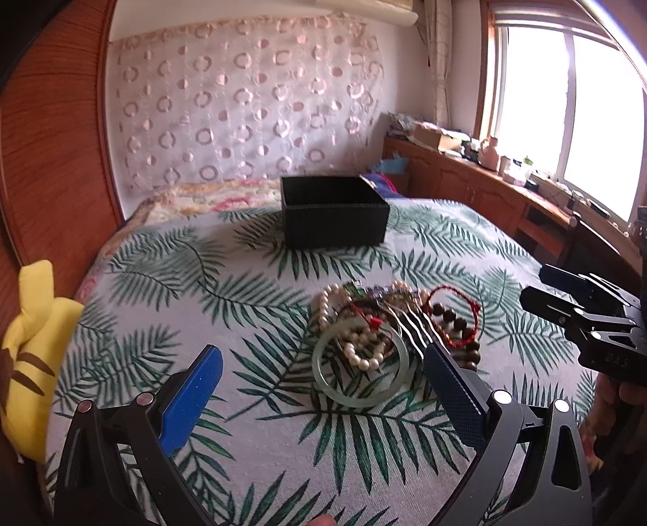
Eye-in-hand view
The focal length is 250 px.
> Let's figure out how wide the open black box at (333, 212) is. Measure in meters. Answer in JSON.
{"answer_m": 0.125}
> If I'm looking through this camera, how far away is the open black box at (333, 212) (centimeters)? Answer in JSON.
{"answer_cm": 27.5}
